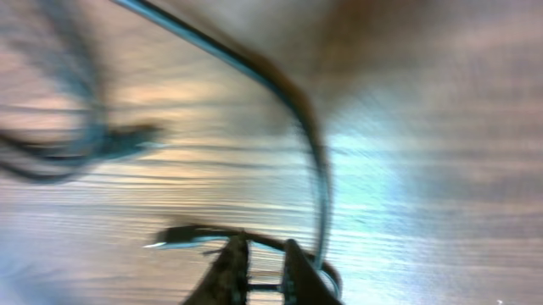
Distance of the surface at (401, 262) from the lens? Tell me briefly. -> Approximately 141 mm.
please estimate depth for the surface at (527, 141)
Tell me briefly. -> 89 mm from the camera.
Estimate depth: the surface at (34, 23). Tell me briefly. -> The surface at (34, 23) sits about 106 mm away.
In this picture, how far from the camera is the surface at (242, 137)? Tell me briefly. -> It's about 116 mm away.
Does the surface at (142, 137) lie farther from the camera than the surface at (370, 136)? -> Yes.
What's the as-the-crow-flies distance from the surface at (527, 141) to the surface at (242, 137)? Tell me briefly. -> It's about 100 mm.
